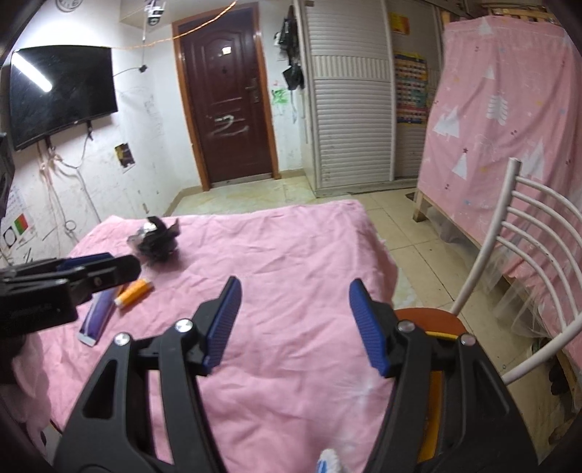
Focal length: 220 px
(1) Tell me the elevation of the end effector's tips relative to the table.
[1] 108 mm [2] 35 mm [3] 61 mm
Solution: [3]
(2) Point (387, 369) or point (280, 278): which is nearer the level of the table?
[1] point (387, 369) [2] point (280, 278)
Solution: [2]
